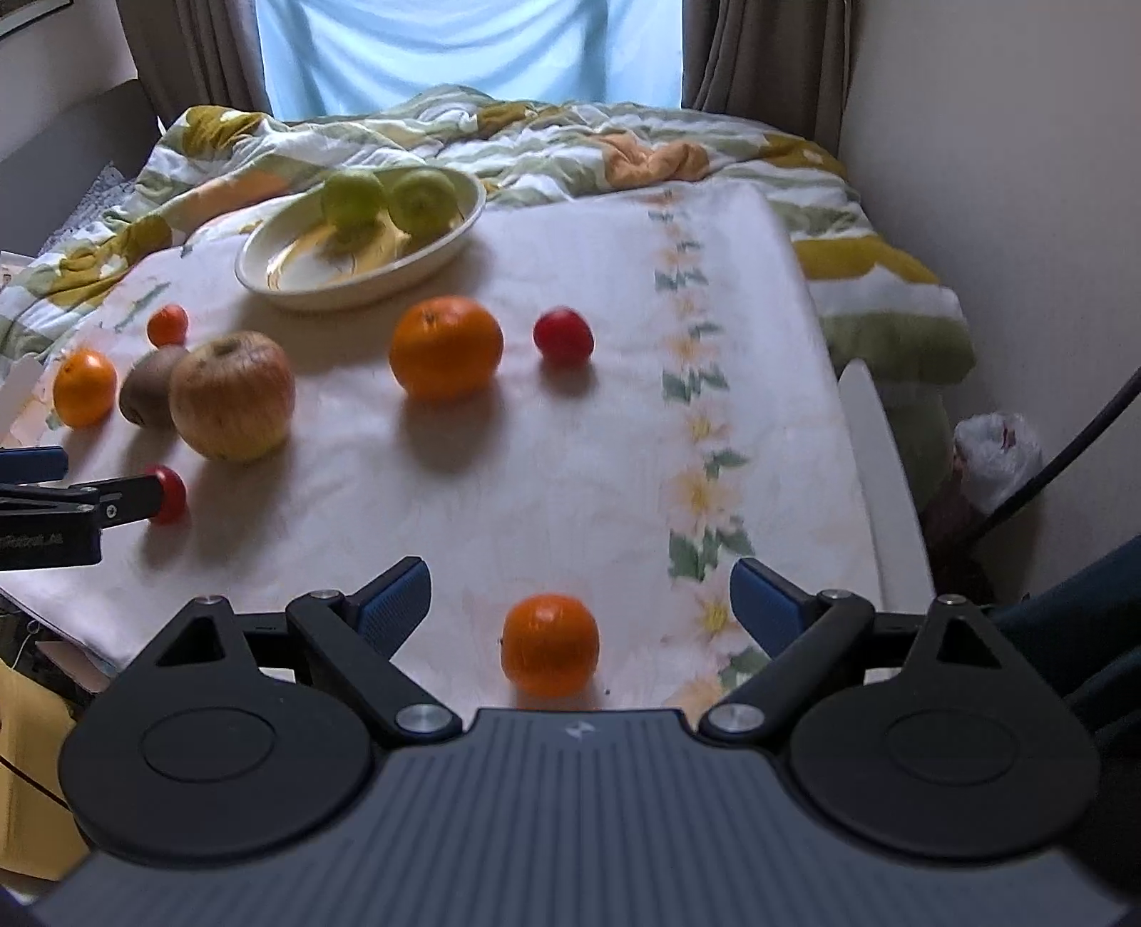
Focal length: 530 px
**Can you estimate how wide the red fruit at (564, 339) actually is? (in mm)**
about 29 mm

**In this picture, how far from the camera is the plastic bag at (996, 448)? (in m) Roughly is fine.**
about 0.56 m

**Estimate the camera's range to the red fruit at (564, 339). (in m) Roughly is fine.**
about 0.27 m

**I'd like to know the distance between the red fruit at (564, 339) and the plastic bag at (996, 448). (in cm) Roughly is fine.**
about 65 cm

